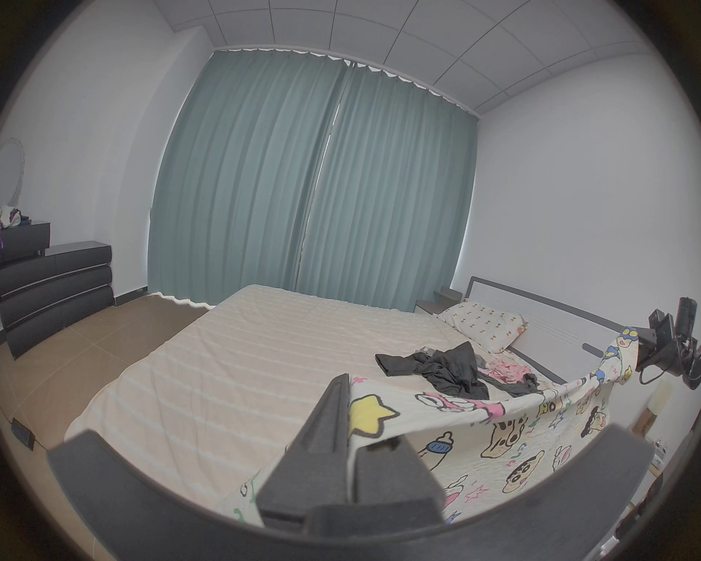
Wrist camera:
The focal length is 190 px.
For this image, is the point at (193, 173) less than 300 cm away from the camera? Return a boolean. true
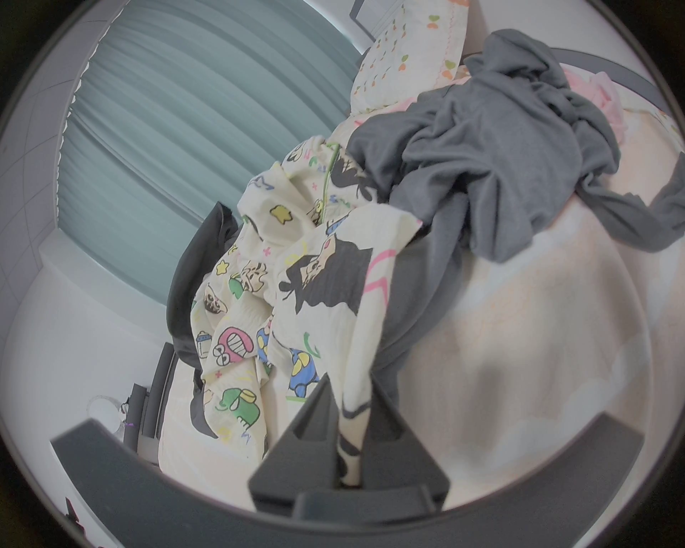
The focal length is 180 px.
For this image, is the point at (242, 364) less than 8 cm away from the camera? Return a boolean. false
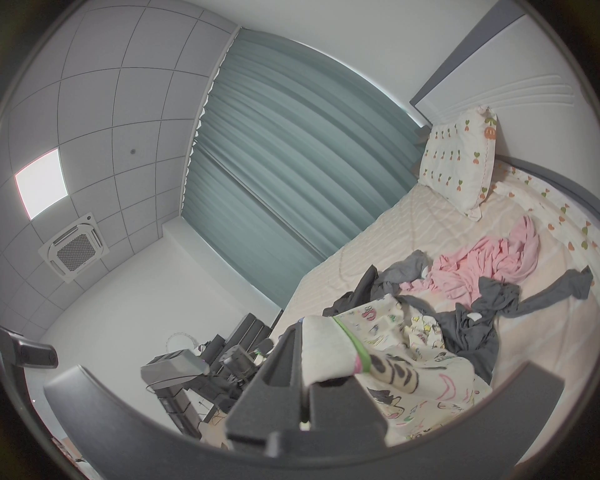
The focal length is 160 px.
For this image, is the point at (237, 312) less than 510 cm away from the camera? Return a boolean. true
